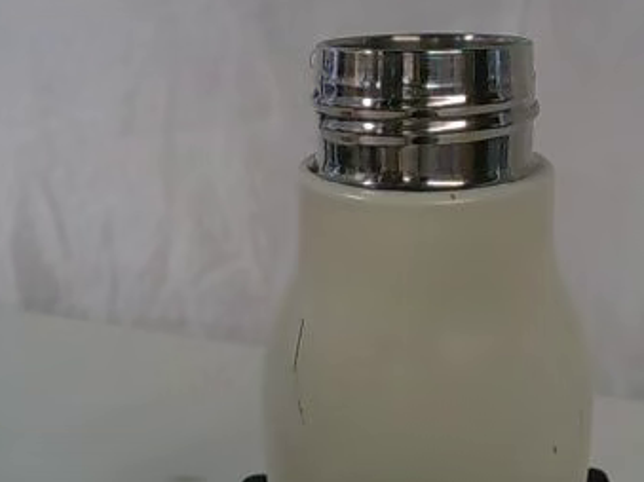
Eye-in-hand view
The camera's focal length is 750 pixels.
depth to the thermos at (426, 414) ... 0.131m
range pixel (63, 228) to the thermos at (426, 414) ... 0.615m
pixel (464, 308) observed depth ... 0.128m
